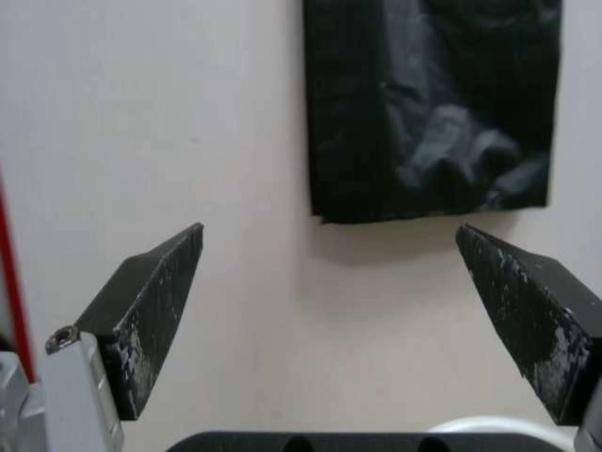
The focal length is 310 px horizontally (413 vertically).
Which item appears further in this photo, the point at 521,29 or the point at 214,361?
the point at 214,361

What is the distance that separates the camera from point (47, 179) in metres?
0.424

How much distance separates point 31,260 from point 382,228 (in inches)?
20.25

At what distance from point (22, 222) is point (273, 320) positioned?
0.379 m

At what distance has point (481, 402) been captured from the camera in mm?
479

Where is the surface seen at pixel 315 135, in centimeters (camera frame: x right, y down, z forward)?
(1.6, -8.2, 36.8)

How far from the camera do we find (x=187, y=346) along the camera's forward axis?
0.461 metres

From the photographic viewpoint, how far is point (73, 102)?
0.406m

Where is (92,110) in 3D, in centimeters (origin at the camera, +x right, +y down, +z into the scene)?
(-28.3, -11.8, 40.7)

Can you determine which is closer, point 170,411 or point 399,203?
point 399,203

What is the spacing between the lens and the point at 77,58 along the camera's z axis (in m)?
0.397

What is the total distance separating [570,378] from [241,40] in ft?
1.323

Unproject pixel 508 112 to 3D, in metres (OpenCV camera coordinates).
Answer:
(0.257, -0.107, 0.374)

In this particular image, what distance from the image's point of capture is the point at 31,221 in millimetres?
434

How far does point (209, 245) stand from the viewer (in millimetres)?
435

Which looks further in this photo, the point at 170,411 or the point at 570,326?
the point at 170,411

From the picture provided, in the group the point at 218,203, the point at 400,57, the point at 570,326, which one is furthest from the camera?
the point at 218,203

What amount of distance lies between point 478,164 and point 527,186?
0.263ft

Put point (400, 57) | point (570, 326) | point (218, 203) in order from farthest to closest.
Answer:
point (218, 203), point (400, 57), point (570, 326)

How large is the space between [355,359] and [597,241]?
373mm

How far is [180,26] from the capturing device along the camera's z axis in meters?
0.387

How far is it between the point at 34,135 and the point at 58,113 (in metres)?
0.044

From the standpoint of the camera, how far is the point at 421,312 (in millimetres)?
453
